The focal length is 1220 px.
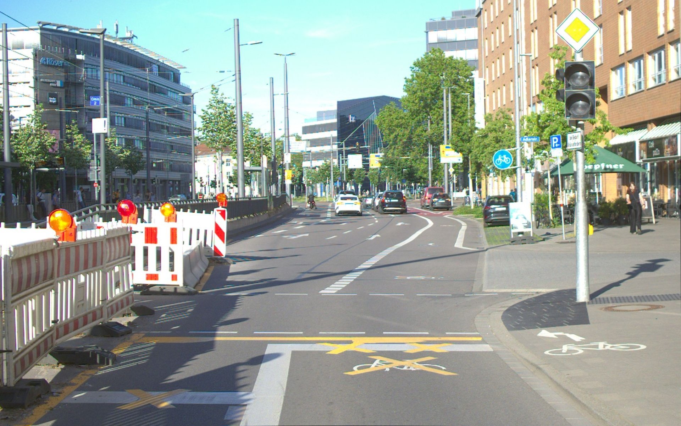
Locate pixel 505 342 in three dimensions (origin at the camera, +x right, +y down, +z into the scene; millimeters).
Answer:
(1731, 1373, 12536)

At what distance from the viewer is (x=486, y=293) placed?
18781 mm

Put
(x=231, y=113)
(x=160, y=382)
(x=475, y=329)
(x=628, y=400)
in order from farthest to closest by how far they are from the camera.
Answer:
(x=231, y=113) → (x=475, y=329) → (x=160, y=382) → (x=628, y=400)

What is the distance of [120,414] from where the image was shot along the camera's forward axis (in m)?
8.42

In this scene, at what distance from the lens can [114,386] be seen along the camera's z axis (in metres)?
9.58

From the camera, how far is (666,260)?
2547cm

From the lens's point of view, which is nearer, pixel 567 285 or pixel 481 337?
pixel 481 337

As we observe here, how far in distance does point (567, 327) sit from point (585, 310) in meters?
1.76

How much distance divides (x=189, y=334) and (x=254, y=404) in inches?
175

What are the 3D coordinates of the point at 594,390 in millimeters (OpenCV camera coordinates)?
(1899, 1337, 9011)

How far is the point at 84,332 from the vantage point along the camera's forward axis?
38.0 ft

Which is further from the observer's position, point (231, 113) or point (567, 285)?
point (231, 113)

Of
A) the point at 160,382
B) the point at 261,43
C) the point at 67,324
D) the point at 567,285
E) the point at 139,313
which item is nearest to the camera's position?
the point at 160,382

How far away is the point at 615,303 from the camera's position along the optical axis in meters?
15.6

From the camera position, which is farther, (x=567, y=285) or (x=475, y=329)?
(x=567, y=285)

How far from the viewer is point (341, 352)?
1162 centimetres

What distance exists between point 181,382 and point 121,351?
1959 mm

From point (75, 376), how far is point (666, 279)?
40.4ft

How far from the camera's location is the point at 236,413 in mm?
8406

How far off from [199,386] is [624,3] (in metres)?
60.2

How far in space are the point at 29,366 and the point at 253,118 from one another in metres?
56.8

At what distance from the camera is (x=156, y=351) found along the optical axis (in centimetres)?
1168

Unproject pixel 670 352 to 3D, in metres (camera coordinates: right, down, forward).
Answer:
(2.95, 1.27, 10.79)
